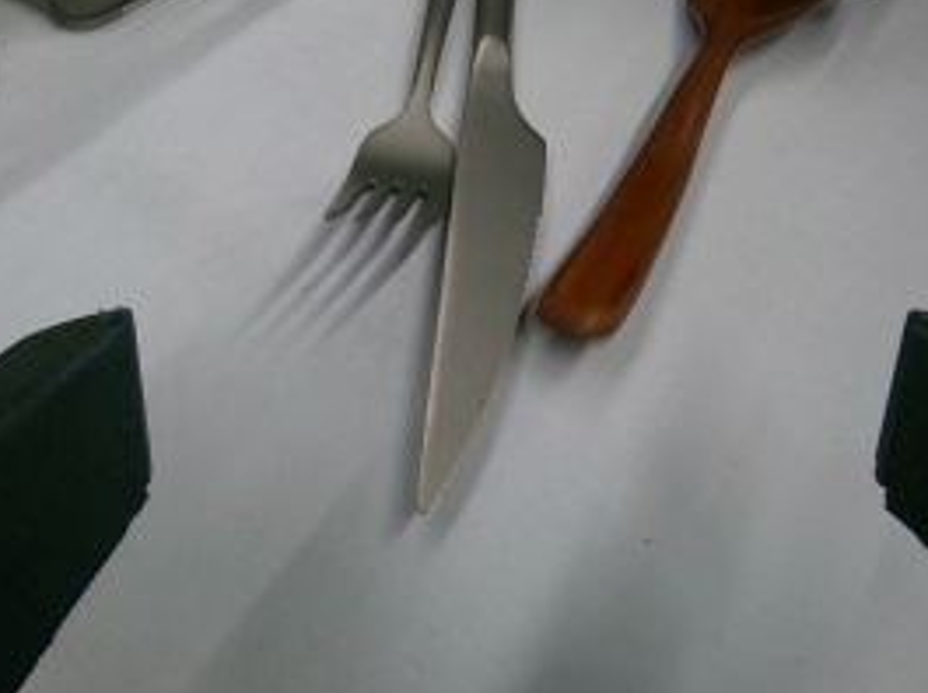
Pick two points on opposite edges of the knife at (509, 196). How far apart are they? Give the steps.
Actual size ≈ 2.0 cm
Opposite edges: (455, 190), (542, 200)
Apparent size = √((542 − 455)² + (200 − 190)²) = 88 px
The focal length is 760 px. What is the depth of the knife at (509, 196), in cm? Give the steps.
Distance = focal length × actual size / apparent size = 760 × 2.0 / 88 = 17.3 cm
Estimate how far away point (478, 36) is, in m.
0.21
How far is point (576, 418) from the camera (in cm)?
14.4
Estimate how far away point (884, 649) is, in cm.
12.3
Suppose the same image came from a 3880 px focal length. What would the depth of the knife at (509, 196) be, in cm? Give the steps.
Distance = focal length × actual size / apparent size = 3880 × 2.0 / 88 = 88.2 cm
